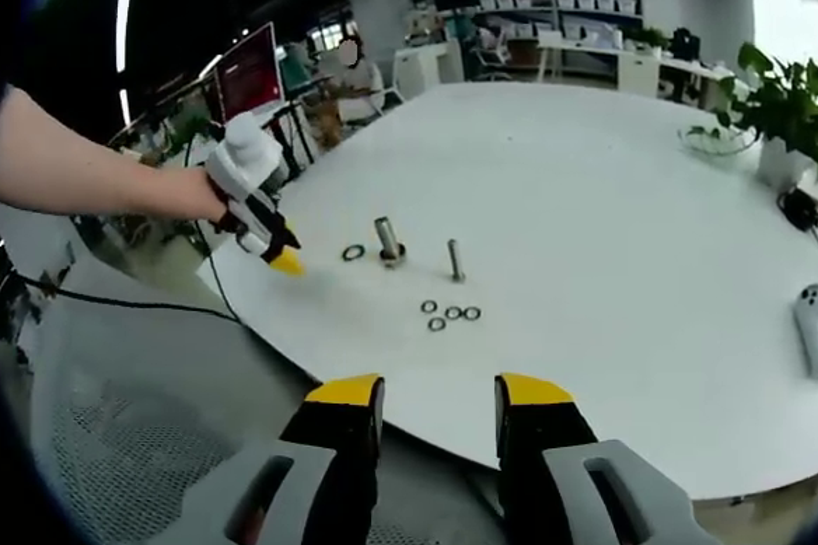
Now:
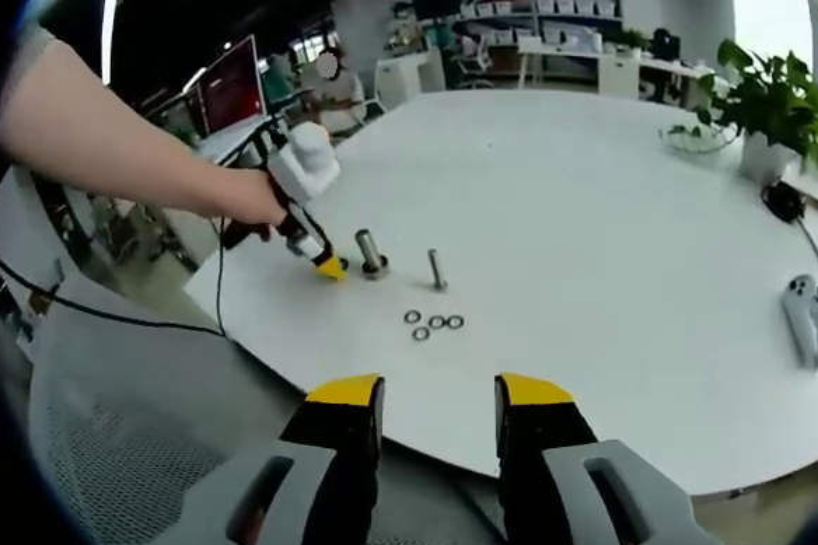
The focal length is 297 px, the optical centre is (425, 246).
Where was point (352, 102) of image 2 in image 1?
[370, 91]
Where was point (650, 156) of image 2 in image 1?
[669, 156]
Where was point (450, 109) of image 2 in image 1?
[468, 101]
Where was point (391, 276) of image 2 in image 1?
[409, 265]
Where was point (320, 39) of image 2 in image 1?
[338, 28]
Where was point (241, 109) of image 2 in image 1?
[259, 95]
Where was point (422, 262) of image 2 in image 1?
[441, 252]
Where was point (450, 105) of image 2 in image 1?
[468, 97]
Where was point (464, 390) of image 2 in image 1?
[478, 382]
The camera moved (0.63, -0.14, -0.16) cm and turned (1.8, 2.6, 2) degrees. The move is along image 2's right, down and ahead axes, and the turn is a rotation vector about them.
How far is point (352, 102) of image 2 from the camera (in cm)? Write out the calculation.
In image 1: (370, 91)
Lens distortion: too large to triangulate
Depth by eye ≈ 220.8 cm
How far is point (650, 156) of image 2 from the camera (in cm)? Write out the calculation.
In image 1: (669, 156)
Lens distortion: too large to triangulate
Depth by eye ≈ 49.5 cm
